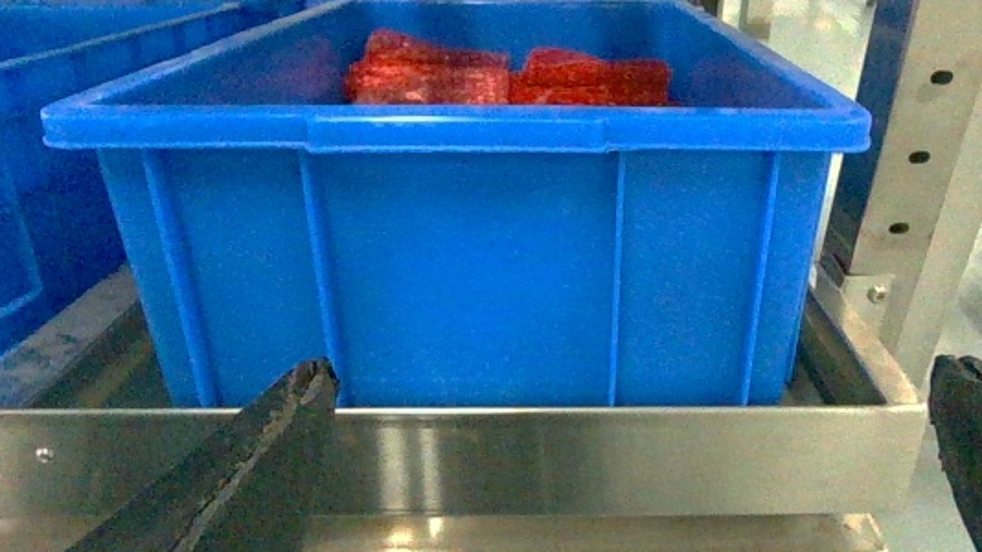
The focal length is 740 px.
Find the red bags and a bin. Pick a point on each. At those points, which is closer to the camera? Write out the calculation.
Red bags: at (502, 70), depth ≈ 67.0 cm
Bin: at (456, 245), depth ≈ 32.9 cm
Comparison: 32.9 < 67.0
Closer: bin
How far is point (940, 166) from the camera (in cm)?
43.0
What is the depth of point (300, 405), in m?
0.086
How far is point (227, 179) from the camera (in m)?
0.313
